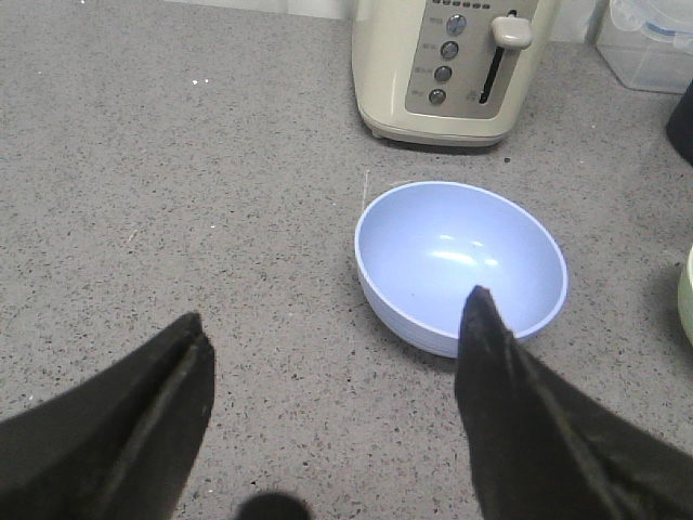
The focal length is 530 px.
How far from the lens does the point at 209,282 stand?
366mm

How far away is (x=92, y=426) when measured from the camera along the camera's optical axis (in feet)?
0.23

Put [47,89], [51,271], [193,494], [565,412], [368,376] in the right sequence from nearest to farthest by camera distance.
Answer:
[565,412]
[193,494]
[368,376]
[51,271]
[47,89]

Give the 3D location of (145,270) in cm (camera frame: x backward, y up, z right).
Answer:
(-36.8, -2.4, -14.0)

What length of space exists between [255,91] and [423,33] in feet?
0.67

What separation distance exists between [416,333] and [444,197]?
0.12m

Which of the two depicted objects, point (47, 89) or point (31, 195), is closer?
point (31, 195)

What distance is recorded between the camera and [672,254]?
0.43 m

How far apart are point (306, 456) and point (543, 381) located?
232 millimetres

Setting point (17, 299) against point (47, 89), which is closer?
point (17, 299)

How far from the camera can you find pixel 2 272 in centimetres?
35.5

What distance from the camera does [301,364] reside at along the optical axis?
0.33 m

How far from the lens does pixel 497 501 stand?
0.09 metres

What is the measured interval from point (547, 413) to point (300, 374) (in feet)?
0.84

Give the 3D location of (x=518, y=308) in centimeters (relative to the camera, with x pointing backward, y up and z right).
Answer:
(-34.8, -4.7, 11.2)

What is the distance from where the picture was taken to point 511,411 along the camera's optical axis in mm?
91

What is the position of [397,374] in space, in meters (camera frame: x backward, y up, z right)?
(-0.331, -0.086, 0.031)

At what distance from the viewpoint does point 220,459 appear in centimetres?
28.4

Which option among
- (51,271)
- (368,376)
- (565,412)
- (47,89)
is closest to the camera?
(565,412)

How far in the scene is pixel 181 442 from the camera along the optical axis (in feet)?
0.31

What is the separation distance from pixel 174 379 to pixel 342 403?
23.6 centimetres

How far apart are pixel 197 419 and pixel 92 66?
54.1 cm

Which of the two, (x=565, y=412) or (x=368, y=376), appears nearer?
(x=565, y=412)
